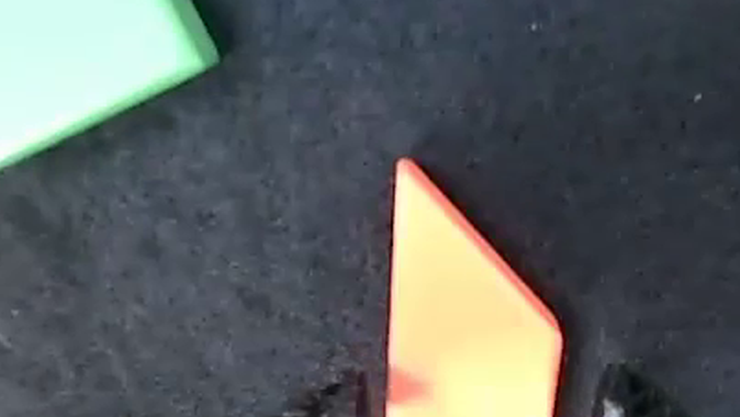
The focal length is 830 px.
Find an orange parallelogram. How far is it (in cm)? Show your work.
Location: (467, 316)
Edge pixels: (388, 372), (558, 381)
Apparent span = √((558 - 388)² + (381 - 372)²) = 170 px
Actual span ≈ 2.6 cm
Depth = focal length × actual span / apparent span = 830 × 2.6 / 170 = 12.7 cm
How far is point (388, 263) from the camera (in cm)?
12.6
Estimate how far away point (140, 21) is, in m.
0.107
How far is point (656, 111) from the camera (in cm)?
11.6
